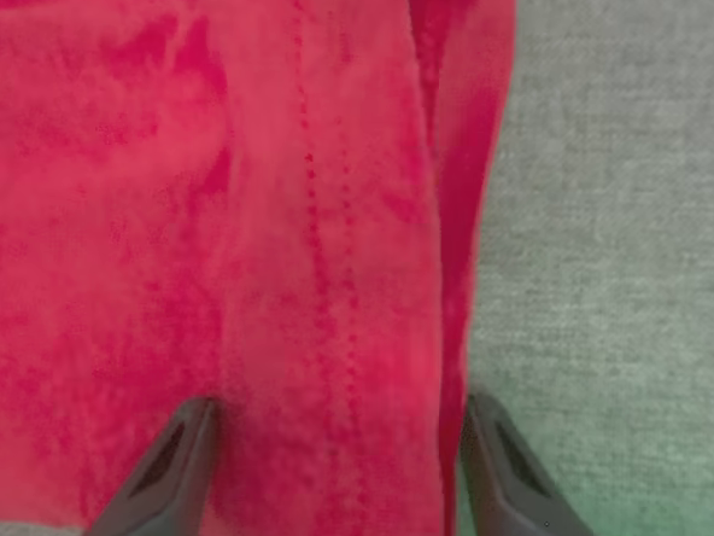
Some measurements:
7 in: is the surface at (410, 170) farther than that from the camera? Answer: no
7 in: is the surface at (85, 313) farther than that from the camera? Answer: no
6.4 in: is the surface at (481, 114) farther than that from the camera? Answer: no
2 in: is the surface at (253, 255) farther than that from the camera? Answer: yes
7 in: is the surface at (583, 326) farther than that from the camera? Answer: no
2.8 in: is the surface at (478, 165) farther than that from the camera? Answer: yes
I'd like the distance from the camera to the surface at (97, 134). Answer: 4.3 in
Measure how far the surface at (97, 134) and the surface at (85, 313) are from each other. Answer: 1.3 in
